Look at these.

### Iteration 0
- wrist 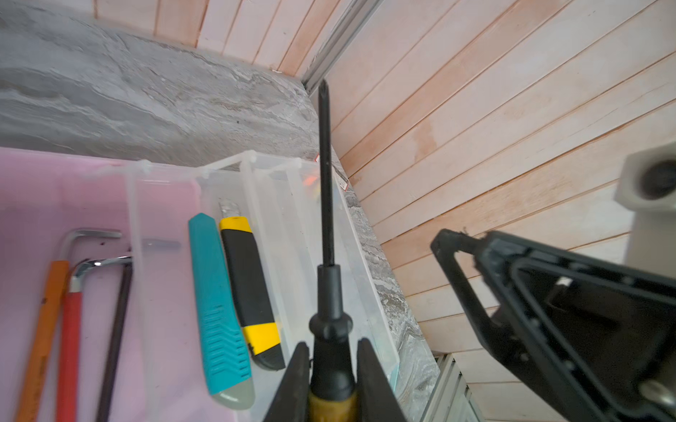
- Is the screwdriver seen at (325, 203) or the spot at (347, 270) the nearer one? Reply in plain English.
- Looks like the screwdriver seen at (325, 203).
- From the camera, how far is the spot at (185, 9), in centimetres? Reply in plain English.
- Approximately 39.8 cm.
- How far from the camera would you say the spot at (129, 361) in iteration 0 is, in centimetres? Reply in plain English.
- Its depth is about 21.2 cm.

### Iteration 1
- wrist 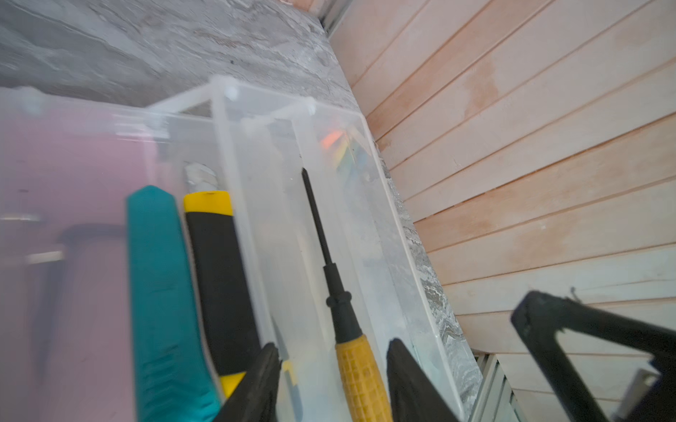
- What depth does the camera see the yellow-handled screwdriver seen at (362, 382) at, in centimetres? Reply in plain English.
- That's 12.6 cm.

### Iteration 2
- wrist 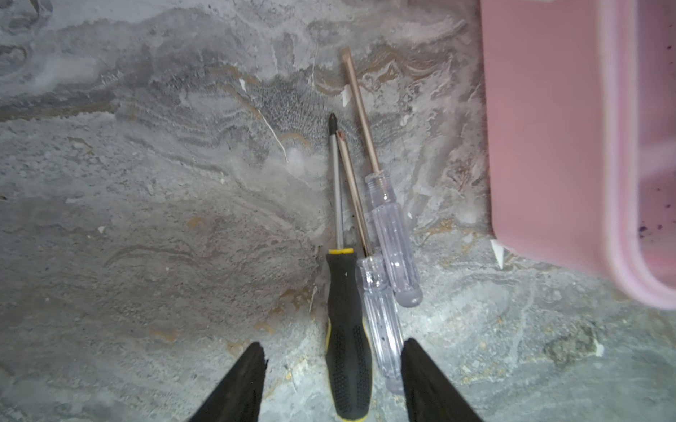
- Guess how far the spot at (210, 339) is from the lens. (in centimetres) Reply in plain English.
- Estimated at 13.8 cm.
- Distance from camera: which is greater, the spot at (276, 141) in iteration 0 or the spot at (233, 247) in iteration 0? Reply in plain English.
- The spot at (276, 141) in iteration 0 lies farther out.
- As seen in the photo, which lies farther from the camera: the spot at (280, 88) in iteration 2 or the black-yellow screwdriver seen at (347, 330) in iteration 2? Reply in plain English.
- The spot at (280, 88) in iteration 2 is the farther one.
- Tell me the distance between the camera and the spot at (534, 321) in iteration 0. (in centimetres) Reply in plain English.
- I'd say 9.8 cm.
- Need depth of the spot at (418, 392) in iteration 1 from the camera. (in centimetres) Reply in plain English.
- Estimated at 6.6 cm.
